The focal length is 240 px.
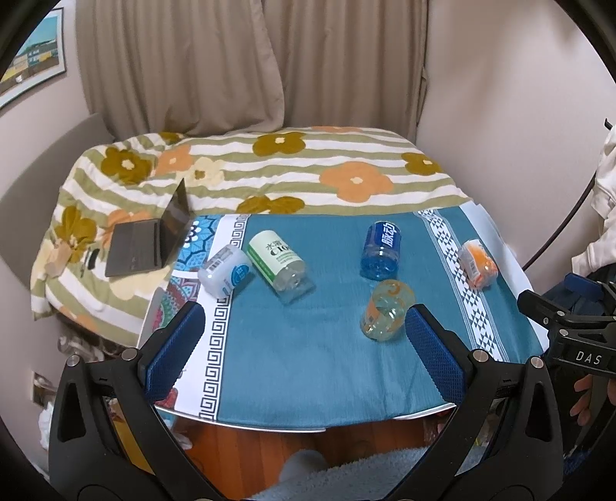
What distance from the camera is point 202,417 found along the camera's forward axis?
226 mm

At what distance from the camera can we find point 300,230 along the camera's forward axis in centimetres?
47.6

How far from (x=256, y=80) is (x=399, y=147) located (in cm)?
88.1

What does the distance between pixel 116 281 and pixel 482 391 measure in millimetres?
847

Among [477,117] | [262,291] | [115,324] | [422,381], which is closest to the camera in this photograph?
[422,381]

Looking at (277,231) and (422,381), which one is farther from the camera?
(277,231)

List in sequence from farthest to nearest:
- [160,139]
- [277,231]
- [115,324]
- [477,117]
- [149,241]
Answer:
[160,139] → [477,117] → [149,241] → [115,324] → [277,231]

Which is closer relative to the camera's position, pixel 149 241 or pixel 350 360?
pixel 350 360

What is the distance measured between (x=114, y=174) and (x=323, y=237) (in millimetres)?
1069

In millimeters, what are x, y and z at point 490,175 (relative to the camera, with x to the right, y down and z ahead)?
(835, -278, 807)

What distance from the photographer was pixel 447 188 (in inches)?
33.14

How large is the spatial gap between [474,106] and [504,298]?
97.5cm

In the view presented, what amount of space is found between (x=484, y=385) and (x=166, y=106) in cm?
167.7

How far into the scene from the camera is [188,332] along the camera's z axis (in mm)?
88

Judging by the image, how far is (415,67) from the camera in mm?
1099

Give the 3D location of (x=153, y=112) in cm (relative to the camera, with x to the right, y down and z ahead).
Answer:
(-97.1, -78.9, 112.8)

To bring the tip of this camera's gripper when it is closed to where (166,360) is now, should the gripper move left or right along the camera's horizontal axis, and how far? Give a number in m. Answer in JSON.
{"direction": "left", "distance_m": 0.051}

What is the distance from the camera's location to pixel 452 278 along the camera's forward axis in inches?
15.23

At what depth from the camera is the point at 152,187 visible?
2.995 ft

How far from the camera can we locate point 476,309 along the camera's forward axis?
0.336m

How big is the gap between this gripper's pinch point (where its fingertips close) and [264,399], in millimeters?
227

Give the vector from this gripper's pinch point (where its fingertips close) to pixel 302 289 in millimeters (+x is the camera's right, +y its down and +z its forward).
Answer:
(-6, 51, 251)

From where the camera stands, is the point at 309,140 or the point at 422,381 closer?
the point at 422,381

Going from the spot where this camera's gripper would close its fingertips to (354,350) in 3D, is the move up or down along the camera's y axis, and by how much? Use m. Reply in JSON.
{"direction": "down", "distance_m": 0.128}

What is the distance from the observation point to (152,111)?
3.668ft

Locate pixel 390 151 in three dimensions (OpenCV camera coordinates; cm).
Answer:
(43.5, -43.8, 111.4)

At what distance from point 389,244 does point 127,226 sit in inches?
35.54
